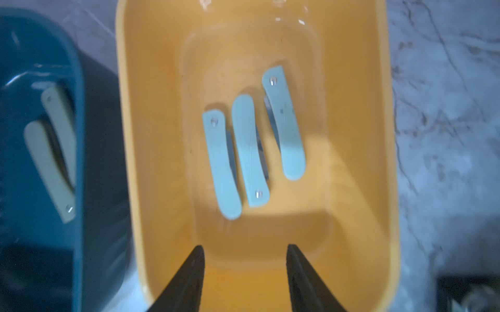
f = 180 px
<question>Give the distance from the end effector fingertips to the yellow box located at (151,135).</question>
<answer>I estimate 100 mm.</answer>
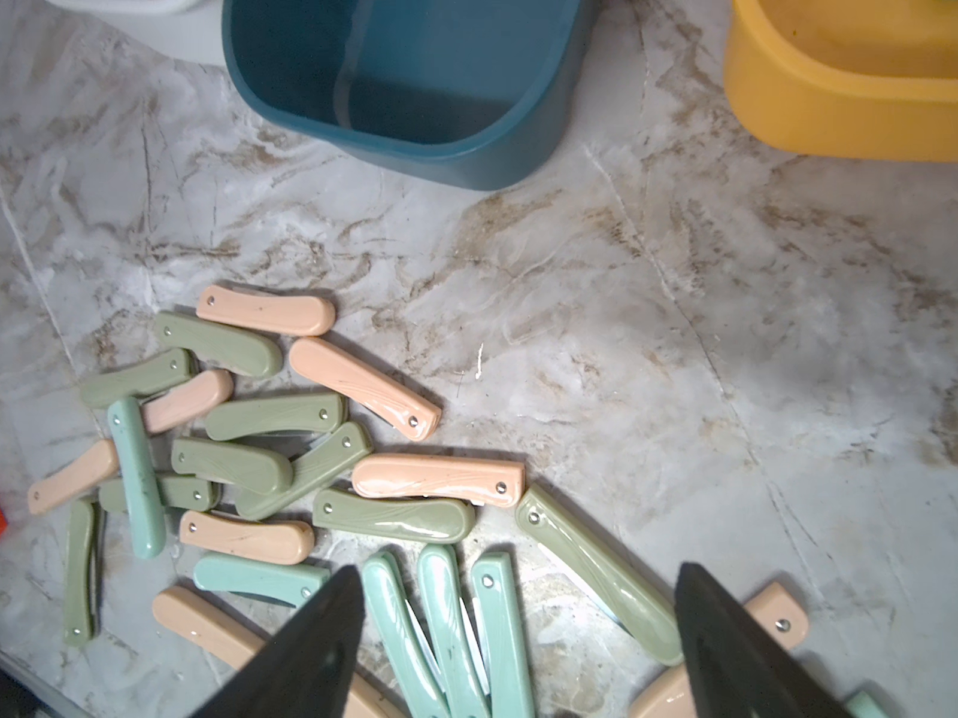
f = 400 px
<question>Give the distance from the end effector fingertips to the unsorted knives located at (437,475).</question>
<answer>I estimate 127 mm.</answer>
